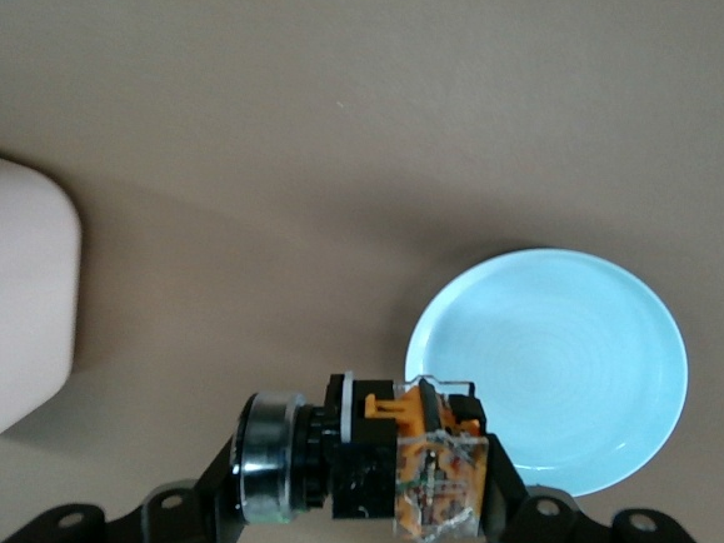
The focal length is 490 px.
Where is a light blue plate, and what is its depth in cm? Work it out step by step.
Position in the image: (570, 352)
Opposite edges: (461, 275), (660, 448)
Size in the image = sqrt((660 - 461)^2 + (448 - 275)^2) = 264 px
Physical size ≈ 17.8 cm
Distance from the camera = focal length * physical size / size in the image = 490 * 17.8 / 264 = 33.0 cm
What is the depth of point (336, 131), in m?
0.320
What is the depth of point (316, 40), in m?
0.307
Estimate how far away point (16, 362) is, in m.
0.327
